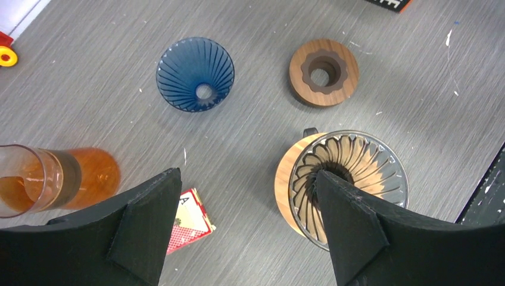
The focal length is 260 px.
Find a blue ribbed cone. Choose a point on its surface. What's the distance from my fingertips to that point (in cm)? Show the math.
Where the fingertips would meet: pixel (248, 175), depth: about 14.9 cm
Blue ribbed cone: pixel (195, 65), depth: about 34.9 cm
Forward = object depth - fingertip depth = 34.9 - 14.9 = 20.0 cm
Right of the fingertips: about -7.4 cm
Down from the fingertips: about -12.5 cm
Straight-line distance = sqrt(forward^2 + right^2 + down^2) = sqrt(20.0^2 + (-7.4)^2 + (-12.5)^2) = 24.7 cm
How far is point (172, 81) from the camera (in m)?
0.333
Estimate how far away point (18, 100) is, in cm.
38.9
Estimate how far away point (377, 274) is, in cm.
7.8
